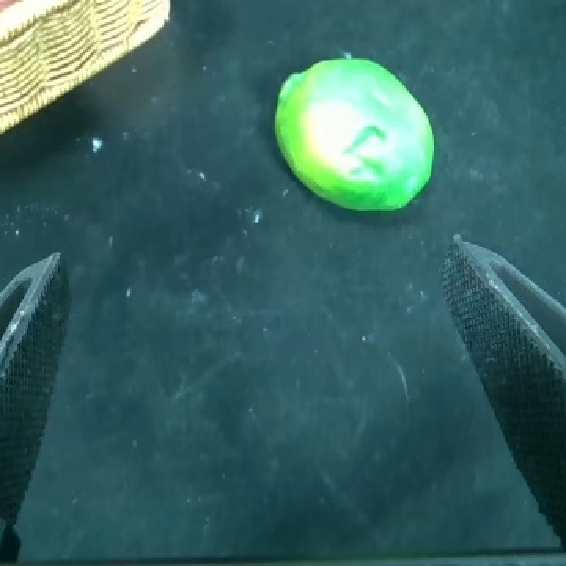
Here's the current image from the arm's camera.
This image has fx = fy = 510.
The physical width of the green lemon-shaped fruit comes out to eight centimetres.
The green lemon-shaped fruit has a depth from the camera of twenty-three centimetres.
